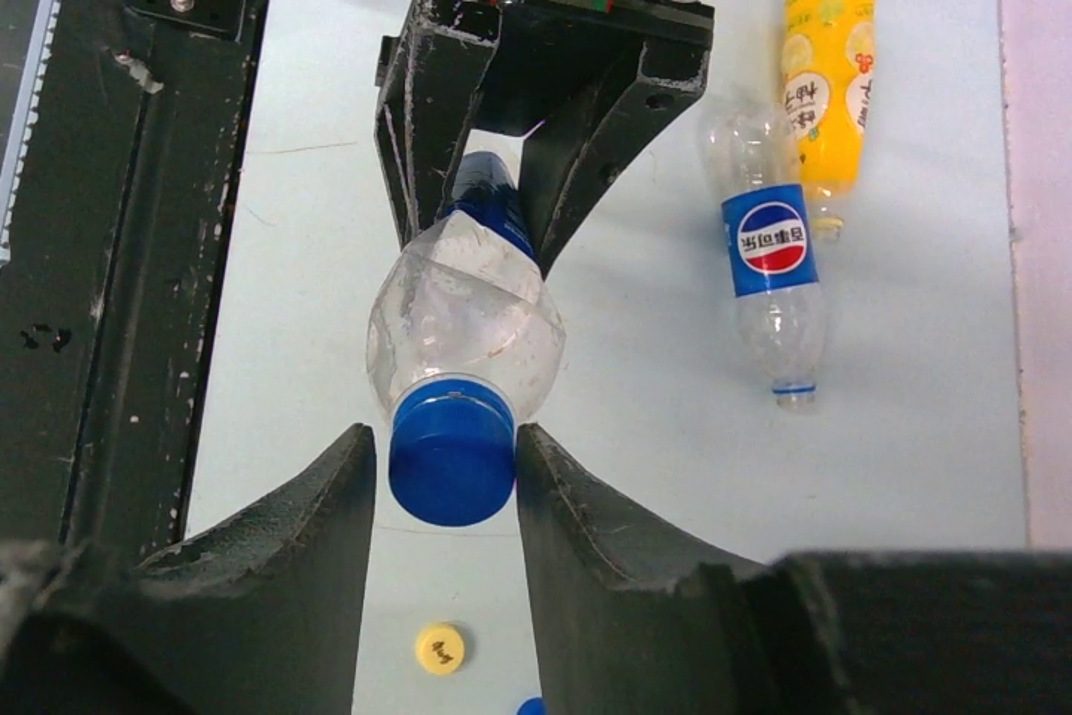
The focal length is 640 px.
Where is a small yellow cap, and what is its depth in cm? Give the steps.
Pixel: (438, 644)
Edges: (439, 623), (439, 674)
Apparent span = 674 - 623 = 51 px
Actual span ≈ 3.1 cm
Depth = focal length * actual span / apparent span = 640 * 3.1 / 51 = 38.9 cm
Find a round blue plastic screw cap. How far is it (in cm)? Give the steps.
Pixel: (451, 450)
Edges: (451, 379), (451, 526)
Apparent span = 526 - 379 = 147 px
Actual span ≈ 3.4 cm
Depth = focal length * actual span / apparent span = 640 * 3.4 / 147 = 14.8 cm
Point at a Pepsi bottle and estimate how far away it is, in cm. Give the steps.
Pixel: (749, 148)
Edges: (740, 102), (800, 408)
Apparent span = sqrt((800 - 740)^2 + (408 - 102)^2) = 312 px
Actual span ≈ 25.9 cm
Depth = focal length * actual span / apparent span = 640 * 25.9 / 312 = 53.1 cm
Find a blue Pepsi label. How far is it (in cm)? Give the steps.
Pixel: (767, 227)
Edges: (760, 190), (777, 290)
Apparent span = sqrt((777 - 760)^2 + (290 - 190)^2) = 101 px
Actual span ≈ 7.5 cm
Depth = focal length * actual span / apparent span = 640 * 7.5 / 101 = 47.5 cm
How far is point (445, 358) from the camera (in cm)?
16.6
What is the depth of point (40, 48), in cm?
39.5
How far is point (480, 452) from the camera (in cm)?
14.1
